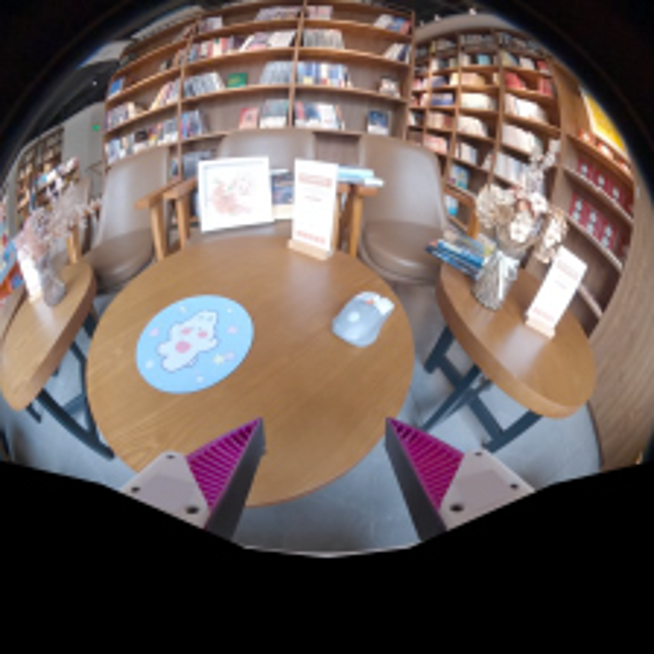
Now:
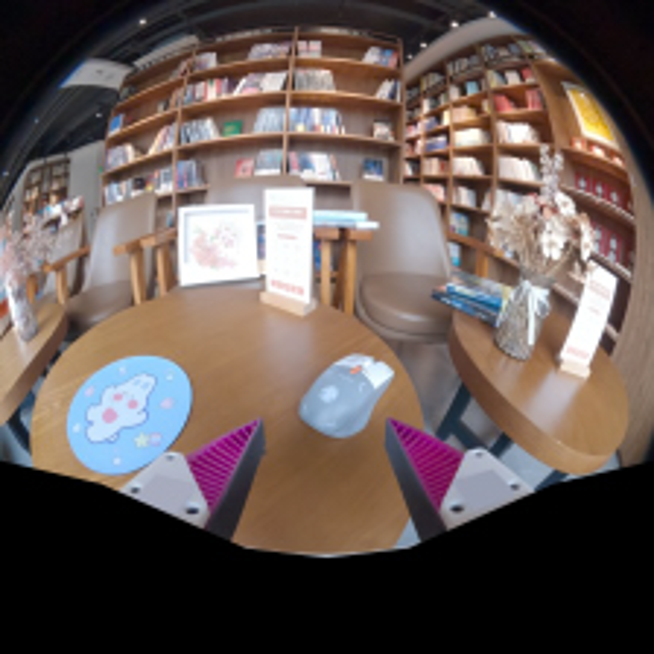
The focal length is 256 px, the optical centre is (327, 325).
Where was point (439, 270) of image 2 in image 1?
[435, 221]
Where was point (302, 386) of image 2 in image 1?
[331, 313]
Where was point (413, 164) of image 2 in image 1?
[416, 115]
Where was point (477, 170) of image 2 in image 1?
[481, 131]
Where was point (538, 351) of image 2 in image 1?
[509, 306]
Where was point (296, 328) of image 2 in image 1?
[318, 269]
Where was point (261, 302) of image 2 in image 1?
[287, 248]
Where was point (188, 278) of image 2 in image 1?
[208, 225]
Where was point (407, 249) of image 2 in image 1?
[407, 201]
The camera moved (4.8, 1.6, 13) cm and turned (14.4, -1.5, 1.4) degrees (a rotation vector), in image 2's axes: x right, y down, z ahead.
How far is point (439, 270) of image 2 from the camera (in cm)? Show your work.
Same point in image 1: (435, 221)
Lens distortion: too large to triangulate
Depth by eye ≈ 107.4 cm
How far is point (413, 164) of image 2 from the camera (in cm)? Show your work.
Same point in image 1: (416, 115)
Lens distortion: too large to triangulate
Depth by eye ≈ 321.2 cm
